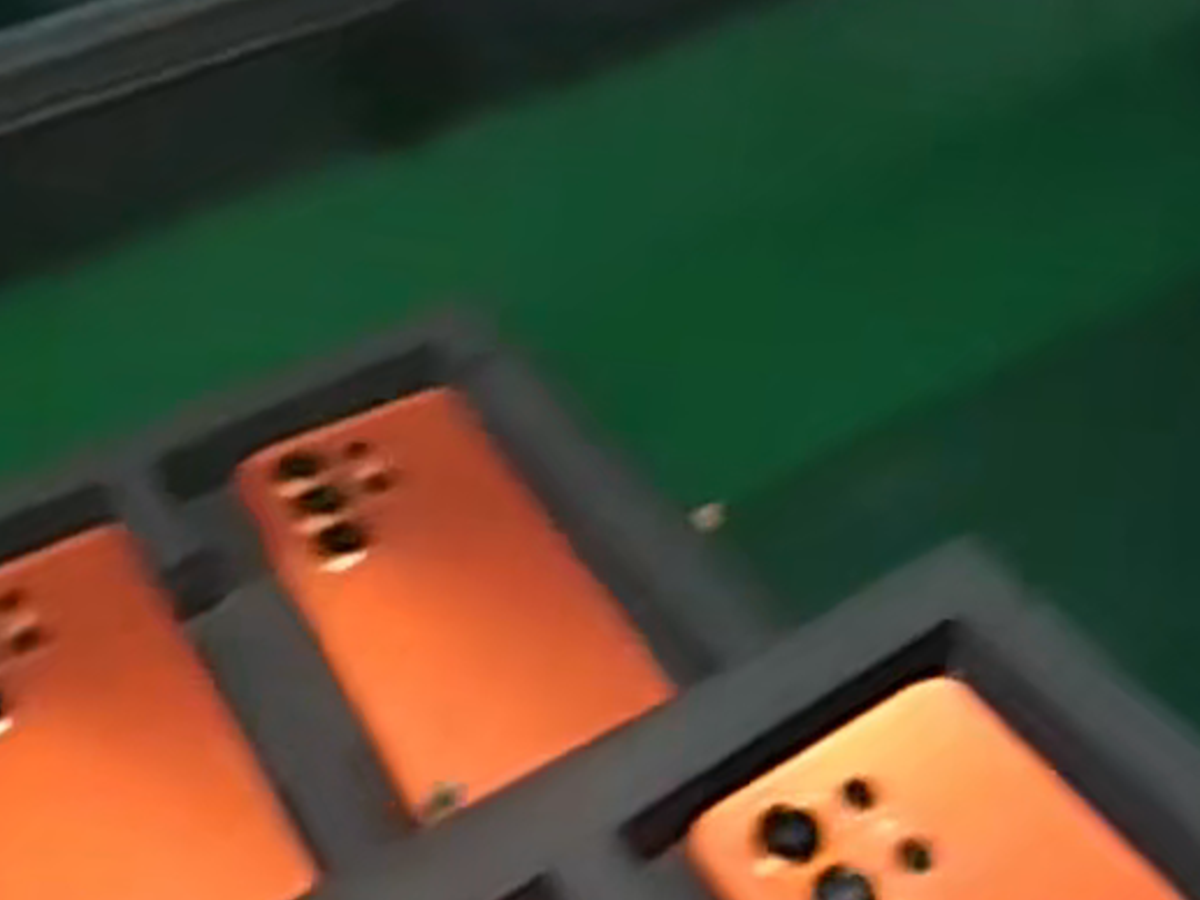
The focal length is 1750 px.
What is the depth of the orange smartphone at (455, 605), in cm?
54.0
